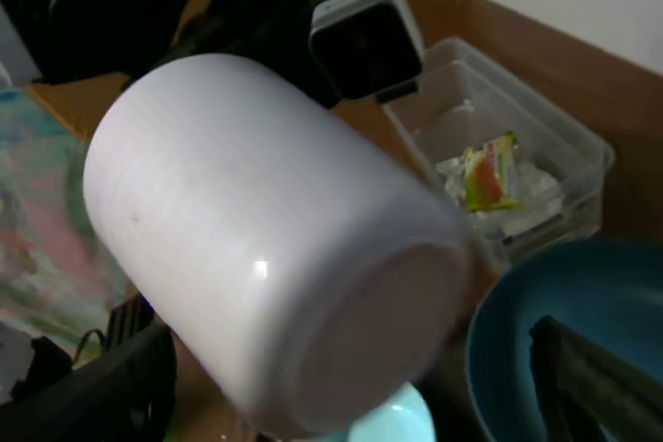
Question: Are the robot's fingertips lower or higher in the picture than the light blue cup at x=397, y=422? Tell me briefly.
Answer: In the picture, the robot's fingertips appear higher than the light blue cup at x=397, y=422.

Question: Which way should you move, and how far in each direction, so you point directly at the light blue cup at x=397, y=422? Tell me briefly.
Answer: Move the gripper 1.7 in to the right and 9.7 in down.

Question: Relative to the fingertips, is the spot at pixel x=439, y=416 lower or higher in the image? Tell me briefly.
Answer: In the image, the spot at pixel x=439, y=416 appears lower than the fingertips.

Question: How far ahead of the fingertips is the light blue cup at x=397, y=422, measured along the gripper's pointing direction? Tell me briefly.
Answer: That'd be 7.1 in.

